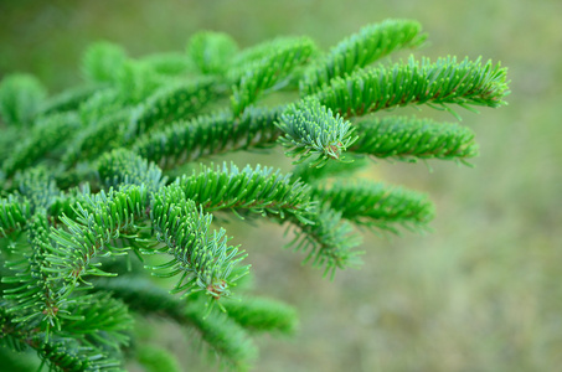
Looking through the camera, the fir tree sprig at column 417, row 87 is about 33.5 centimeters away.
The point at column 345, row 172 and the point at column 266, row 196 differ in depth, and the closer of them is the point at column 266, row 196.
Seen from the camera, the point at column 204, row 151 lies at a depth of 38.6 centimeters.
